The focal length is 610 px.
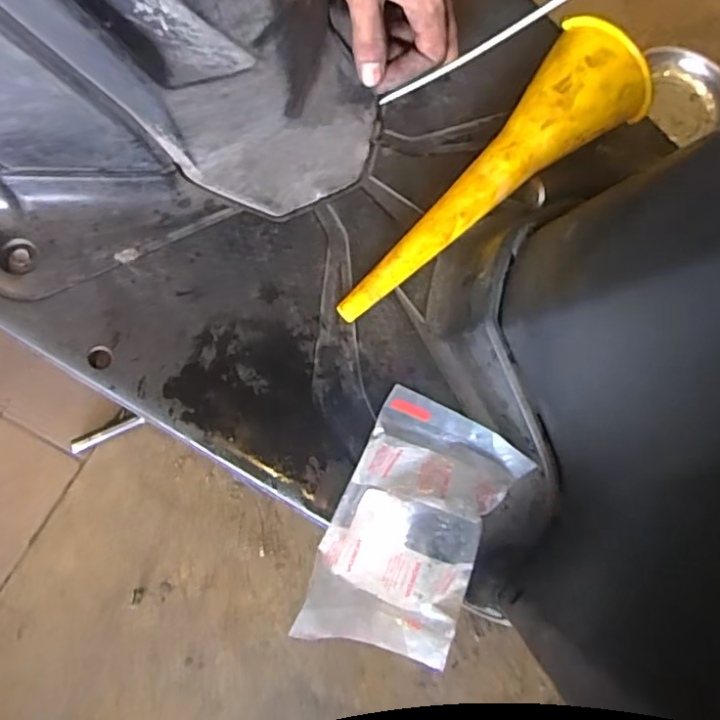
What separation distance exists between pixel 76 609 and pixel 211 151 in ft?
1.54

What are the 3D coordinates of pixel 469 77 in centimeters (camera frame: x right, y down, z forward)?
(7.5, -19.3, 41.8)

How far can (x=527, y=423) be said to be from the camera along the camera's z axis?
341mm

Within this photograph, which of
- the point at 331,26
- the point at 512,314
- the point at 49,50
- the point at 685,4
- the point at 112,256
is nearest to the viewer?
the point at 49,50

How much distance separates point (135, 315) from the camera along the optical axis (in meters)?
0.35

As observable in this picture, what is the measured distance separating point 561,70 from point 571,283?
170 millimetres

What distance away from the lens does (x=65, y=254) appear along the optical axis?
1.136 ft

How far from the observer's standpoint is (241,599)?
0.60 m

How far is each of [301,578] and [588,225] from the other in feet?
1.50

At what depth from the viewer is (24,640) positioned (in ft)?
1.92

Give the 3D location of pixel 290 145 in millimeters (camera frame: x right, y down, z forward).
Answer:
(-44, -136, 386)

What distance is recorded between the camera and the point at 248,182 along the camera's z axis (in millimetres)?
377

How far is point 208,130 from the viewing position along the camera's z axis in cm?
33.9

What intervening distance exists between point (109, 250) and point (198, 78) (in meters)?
0.11

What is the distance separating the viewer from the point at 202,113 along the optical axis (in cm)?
32.3

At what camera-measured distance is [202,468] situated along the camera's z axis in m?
0.62

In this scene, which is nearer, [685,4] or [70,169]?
[70,169]

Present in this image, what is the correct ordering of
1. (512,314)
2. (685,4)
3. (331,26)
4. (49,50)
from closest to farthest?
(49,50), (512,314), (331,26), (685,4)

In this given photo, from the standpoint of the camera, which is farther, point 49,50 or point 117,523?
point 117,523

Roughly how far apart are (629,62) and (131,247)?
314mm

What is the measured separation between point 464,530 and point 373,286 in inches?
5.90

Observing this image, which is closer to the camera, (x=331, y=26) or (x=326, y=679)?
(x=331, y=26)

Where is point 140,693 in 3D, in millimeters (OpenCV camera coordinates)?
(-206, 312, 572)
